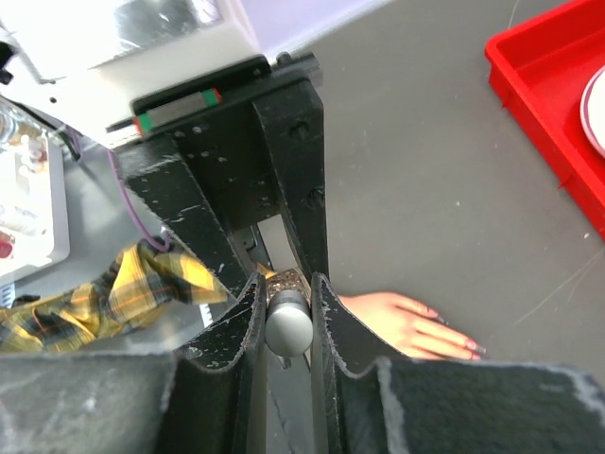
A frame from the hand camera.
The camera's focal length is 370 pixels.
pixel <287, 144> or pixel <60, 20> in front ... Pixel <60, 20>
pixel <269, 117> distance from viewpoint ... 0.123 meters
pixel <269, 117> / pixel <60, 20> distance ... 0.063 meters
